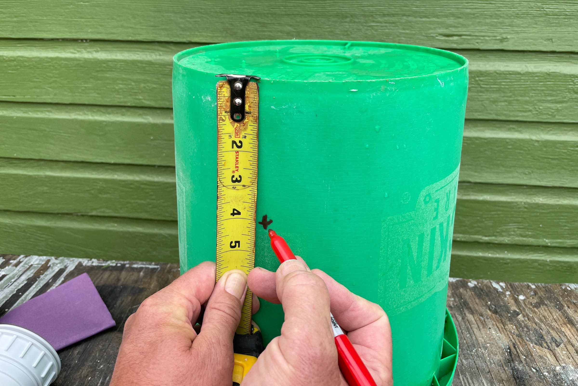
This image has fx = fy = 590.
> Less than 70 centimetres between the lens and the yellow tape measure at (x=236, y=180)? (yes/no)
Yes.
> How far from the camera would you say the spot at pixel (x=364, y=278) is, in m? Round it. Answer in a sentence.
In camera coordinates, the spot at pixel (x=364, y=278) has a depth of 0.48 metres.
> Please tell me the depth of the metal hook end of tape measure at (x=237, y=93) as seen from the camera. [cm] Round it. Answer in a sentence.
Measured from the camera, the metal hook end of tape measure at (x=237, y=93) is 44 centimetres away.
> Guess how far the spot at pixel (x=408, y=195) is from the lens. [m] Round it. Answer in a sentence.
The spot at pixel (x=408, y=195) is at a depth of 0.47 metres.
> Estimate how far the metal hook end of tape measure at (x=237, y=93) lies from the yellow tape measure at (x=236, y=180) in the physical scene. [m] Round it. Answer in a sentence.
The real-world distance between the yellow tape measure at (x=236, y=180) and the metal hook end of tape measure at (x=237, y=93) is approximately 0.07 metres.
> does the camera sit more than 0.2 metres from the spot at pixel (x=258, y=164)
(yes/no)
Yes.
